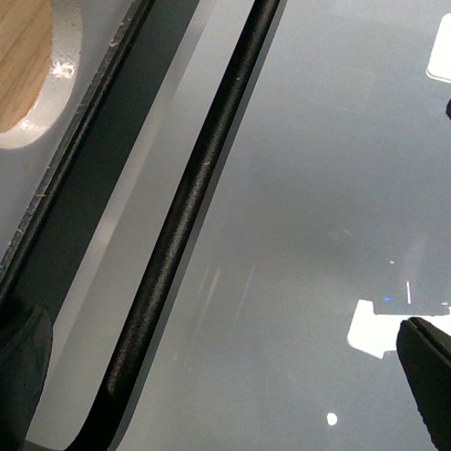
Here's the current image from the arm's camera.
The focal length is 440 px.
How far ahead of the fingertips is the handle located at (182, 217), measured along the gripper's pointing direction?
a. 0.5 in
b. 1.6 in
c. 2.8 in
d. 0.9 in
a
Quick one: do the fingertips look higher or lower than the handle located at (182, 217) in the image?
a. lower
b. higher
a
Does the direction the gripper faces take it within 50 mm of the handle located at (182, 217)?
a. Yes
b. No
a
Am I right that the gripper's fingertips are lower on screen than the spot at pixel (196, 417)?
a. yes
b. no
b
